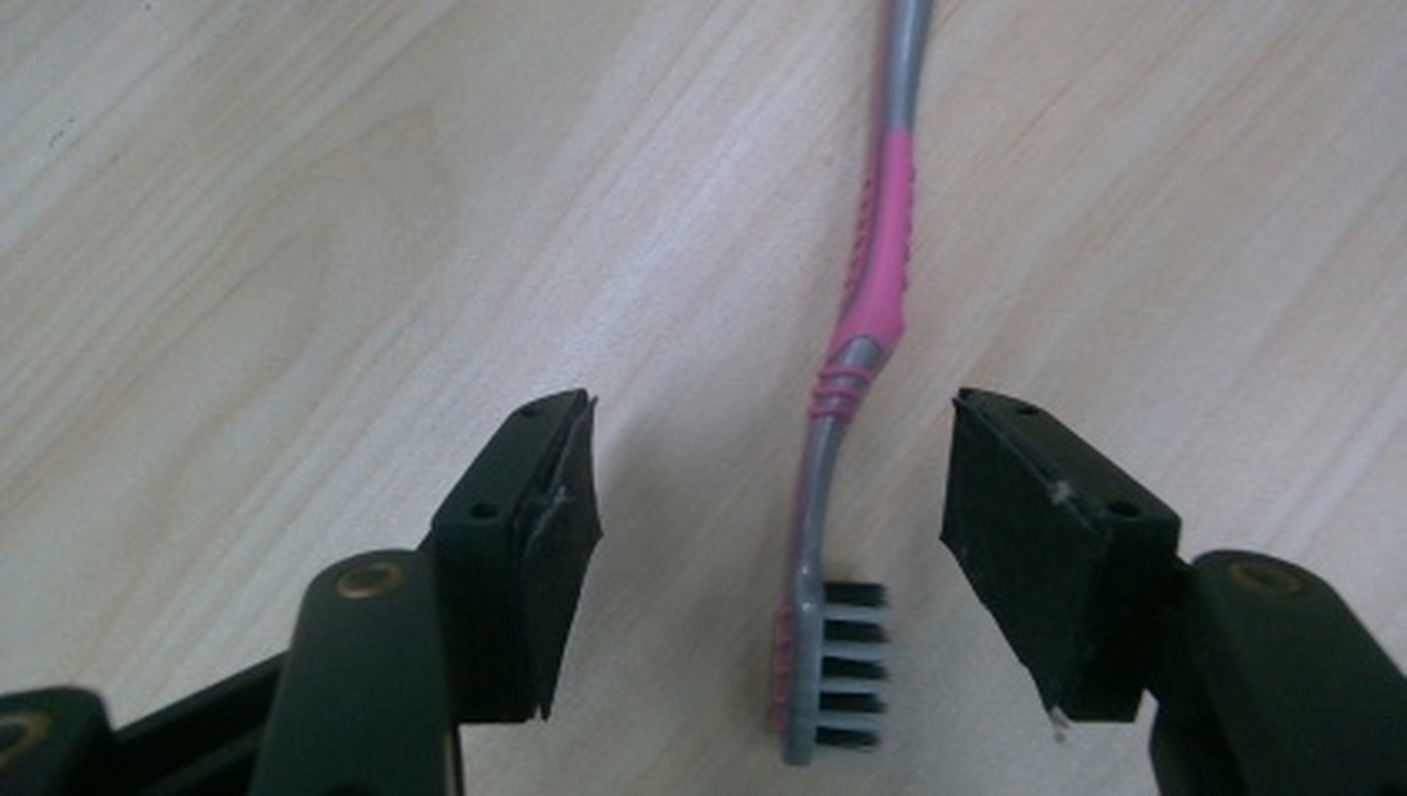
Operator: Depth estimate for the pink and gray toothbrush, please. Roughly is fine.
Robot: 12 cm
